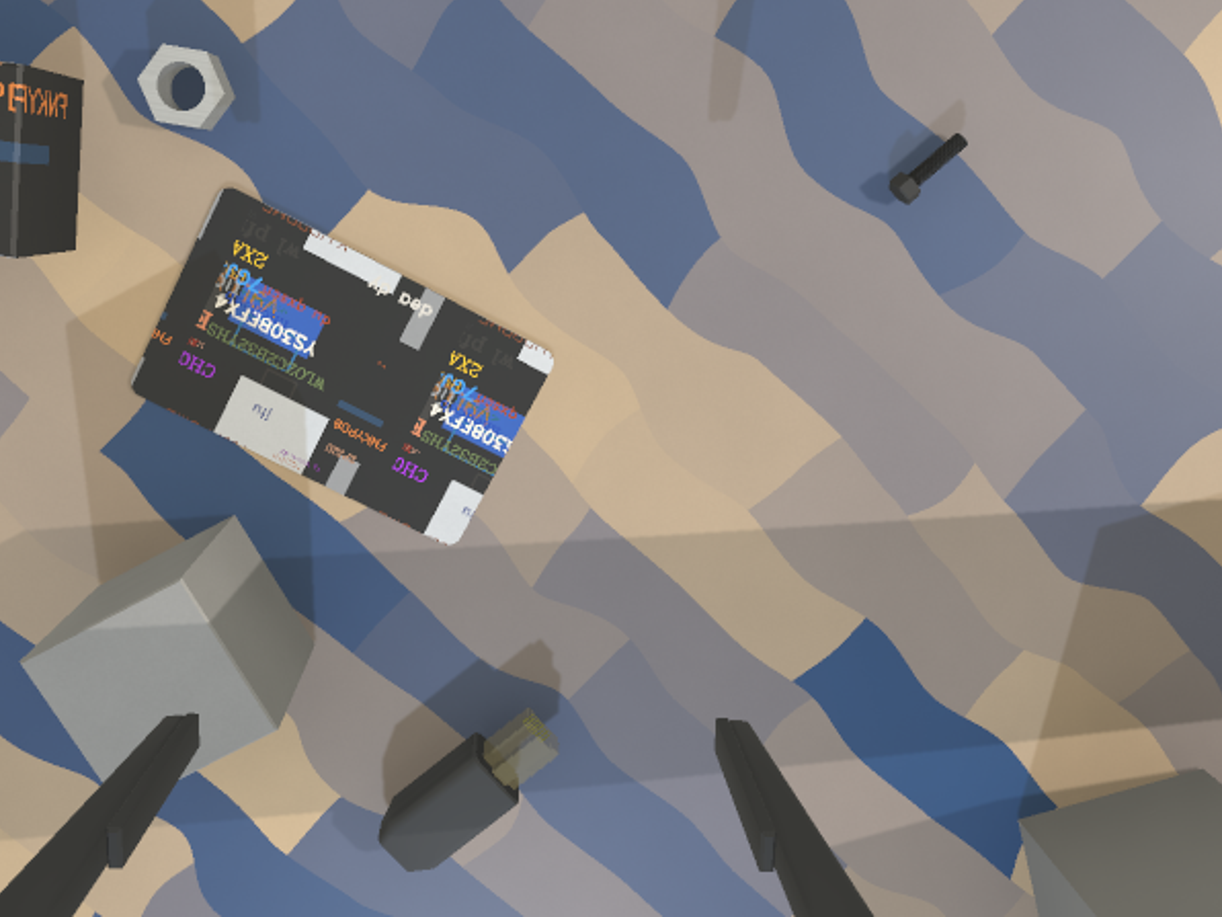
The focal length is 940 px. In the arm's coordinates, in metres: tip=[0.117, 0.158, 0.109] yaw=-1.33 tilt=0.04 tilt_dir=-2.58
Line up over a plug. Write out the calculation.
Plug: at (464, 792)
Going straight down, the gripper lands at: (473, 583)
Offset right in the image ~ -0.001 m
Offset up in the image ~ -0.048 m
Image right, in the arm's axes = (cos(yaw), sin(yaw)) = (cos(-1.33), sin(-1.33)) = (0.238, -0.971)
Image up, in the arm's axes = (-sin(yaw), cos(yaw)) = (0.971, 0.238)
Move = offset right * image right + offset up * image up = -0.001 * (0.238, -0.971) + (-0.048) * (0.971, 0.238) = (-0.047, -0.010) m
New position = tip + move = (0.117, 0.158) + (-0.047, -0.010) = (0.070, 0.148) m
Distance to move = sqrt((-0.047)**2 + (-0.010)**2) = 0.048 m
Lined up before the move (within 0.02 m)? 0.048 >= 0.02, so no
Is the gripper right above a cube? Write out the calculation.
Cube: at (175, 653)
Going straight down, the gripper lands at: (473, 583)
Offset right in the image ~ -0.059 m
Offset up in the image ~ 0.001 m
Image right, in the arm's axes = (cos(yaw), sin(yaw)) = (cos(-1.33), sin(-1.33)) = (0.238, -0.971)
Image up, in the arm's axes = (-sin(yaw), cos(yaw)) = (0.971, 0.238)
Move = offset right * image right + offset up * image up = -0.059 * (0.238, -0.971) + 0.001 * (0.971, 0.238) = (-0.013, 0.058) m
New position = tip + move = (0.117, 0.158) + (-0.013, 0.058) = (0.104, 0.216) m
Distance to move = sqrt((-0.013)**2 + 0.058**2) = 0.059 m
Lined up (within 0.02 m)? 0.059 >= 0.02, so no
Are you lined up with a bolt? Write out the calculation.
Bolt: at (925, 169)
Going straight down, the gripper lands at: (473, 583)
Offset right in the image ~ 0.102 m
Offset up in the image ~ 0.103 m
Image right, in the arm's axes = (cos(yaw), sin(yaw)) = (cos(-1.33), sin(-1.33)) = (0.238, -0.971)
Image up, in the arm's axes = (-sin(yaw), cos(yaw)) = (0.971, 0.238)
Move = offset right * image right + offset up * image up = 0.102 * (0.238, -0.971) + 0.103 * (0.971, 0.238) = (0.124, -0.075) m
New position = tip + move = (0.117, 0.158) + (0.124, -0.075) = (0.241, 0.083) m
Distance to move = sqrt(0.124**2 + (-0.075)**2) = 0.145 m
Lined up (within 0.02 m)? 0.145 >= 0.02, so no
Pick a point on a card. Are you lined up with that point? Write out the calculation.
Card: at (339, 368)
Going straight down, the gripper lands at: (473, 583)
Offset right in the image ~ -0.032 m
Offset up in the image ~ 0.054 m
Image right, in the arm's axes = (cos(yaw), sin(yaw)) = (cos(-1.33), sin(-1.33)) = (0.238, -0.971)
Image up, in the arm's axes = (-sin(yaw), cos(yaw)) = (0.971, 0.238)
Move = offset right * image right + offset up * image up = -0.032 * (0.238, -0.971) + 0.054 * (0.971, 0.238) = (0.045, 0.044) m
New position = tip + move = (0.117, 0.158) + (0.045, 0.044) = (0.162, 0.202) m
Distance to move = sqrt(0.045**2 + 0.044**2) = 0.063 m
Lined up (within 0.02 m)? 0.063 >= 0.02, so no
